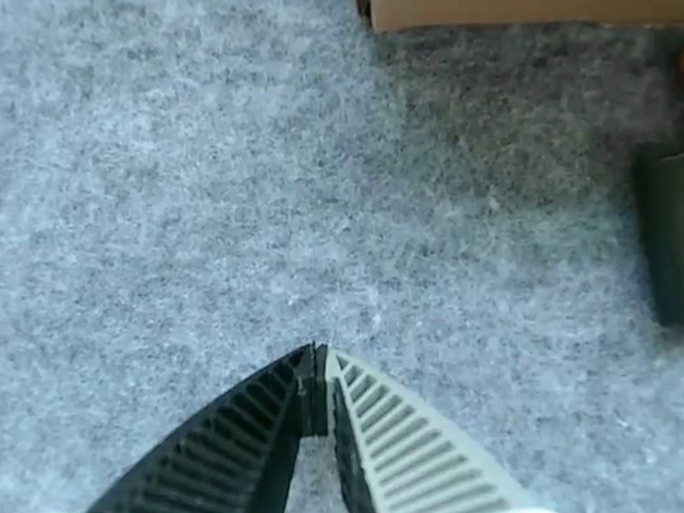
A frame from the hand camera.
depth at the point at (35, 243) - 13.0 centimeters
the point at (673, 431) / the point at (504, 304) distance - 4.4 centimeters
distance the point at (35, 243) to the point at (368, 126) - 7.8 centimeters
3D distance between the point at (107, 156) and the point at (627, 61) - 11.4 centimeters
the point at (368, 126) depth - 12.6 centimeters
